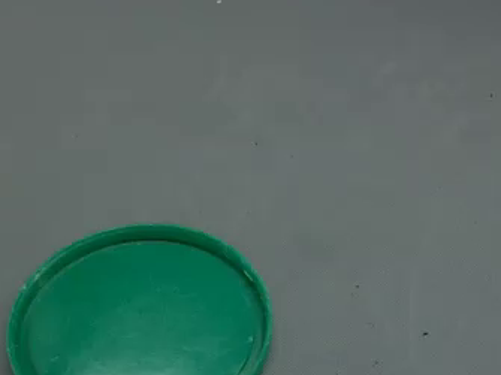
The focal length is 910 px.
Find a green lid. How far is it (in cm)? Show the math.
Location: (139, 330)
Endpoints: (8, 333), (269, 333)
Span in pixels = 269 - 8 = 261 px
Real span ≈ 8.5 cm
Distance = focal length · real span / span in pixels = 910 · 8.5 / 261 = 29.6 cm
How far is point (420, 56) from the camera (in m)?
0.39
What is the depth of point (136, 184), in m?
0.35
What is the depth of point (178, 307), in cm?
30.7
